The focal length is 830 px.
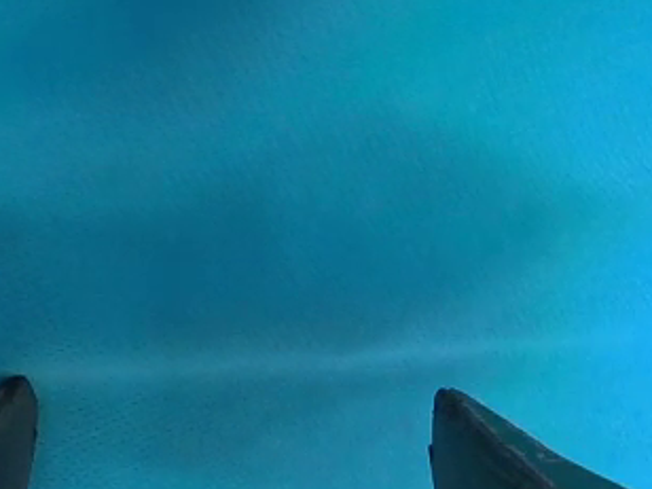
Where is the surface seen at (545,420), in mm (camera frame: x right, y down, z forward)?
(47, 38, 182)

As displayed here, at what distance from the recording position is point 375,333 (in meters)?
0.161

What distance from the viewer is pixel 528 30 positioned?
149 mm

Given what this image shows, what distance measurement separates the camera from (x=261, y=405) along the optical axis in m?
0.158

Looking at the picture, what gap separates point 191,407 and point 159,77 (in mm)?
61

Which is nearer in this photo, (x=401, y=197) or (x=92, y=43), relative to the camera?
(x=92, y=43)

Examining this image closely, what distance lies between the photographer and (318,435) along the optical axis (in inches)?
6.48

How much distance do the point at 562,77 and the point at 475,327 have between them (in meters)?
0.050

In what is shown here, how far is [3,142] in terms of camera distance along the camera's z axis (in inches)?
5.03

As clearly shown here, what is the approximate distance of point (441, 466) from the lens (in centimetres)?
14.2

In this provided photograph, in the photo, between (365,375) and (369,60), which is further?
(365,375)

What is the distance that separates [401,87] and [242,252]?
0.129 ft

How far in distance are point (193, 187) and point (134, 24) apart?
0.028m

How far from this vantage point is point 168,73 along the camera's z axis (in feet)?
0.434

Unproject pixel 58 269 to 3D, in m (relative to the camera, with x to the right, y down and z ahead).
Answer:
(-0.045, 0.004, 0.137)

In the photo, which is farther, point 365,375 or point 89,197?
point 365,375

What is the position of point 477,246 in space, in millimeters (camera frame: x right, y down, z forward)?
(29, 1, 162)

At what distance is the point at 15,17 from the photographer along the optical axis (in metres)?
0.122

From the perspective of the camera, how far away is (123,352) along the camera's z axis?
0.477ft

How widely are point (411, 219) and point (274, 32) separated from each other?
43 mm

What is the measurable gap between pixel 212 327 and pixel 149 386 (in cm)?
1.6
